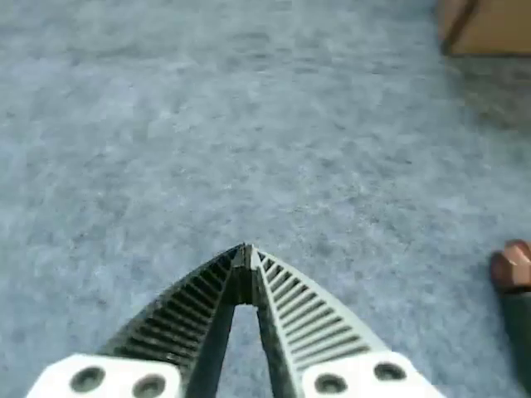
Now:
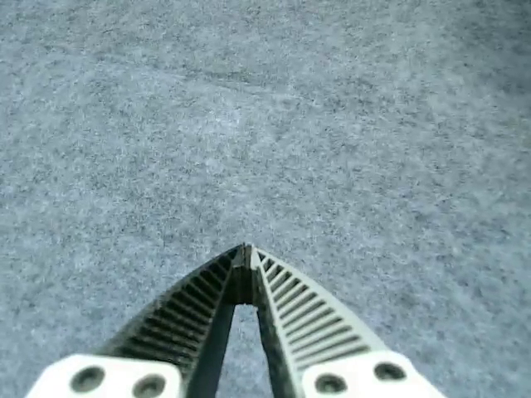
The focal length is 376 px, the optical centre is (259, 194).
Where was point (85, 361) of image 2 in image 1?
on the gripper
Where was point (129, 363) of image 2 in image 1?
on the gripper
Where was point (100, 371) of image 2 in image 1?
on the gripper
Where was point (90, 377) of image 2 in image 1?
on the gripper
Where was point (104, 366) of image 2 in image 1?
on the gripper
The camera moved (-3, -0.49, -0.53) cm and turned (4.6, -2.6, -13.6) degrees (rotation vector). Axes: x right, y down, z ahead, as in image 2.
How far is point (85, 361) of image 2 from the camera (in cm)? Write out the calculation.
Match in image 1: it moves with the camera, so can't triangulate
Estimated depth ≈ 7.6 cm
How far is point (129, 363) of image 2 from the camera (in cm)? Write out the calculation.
Match in image 1: it moves with the camera, so can't triangulate
Estimated depth ≈ 7.6 cm
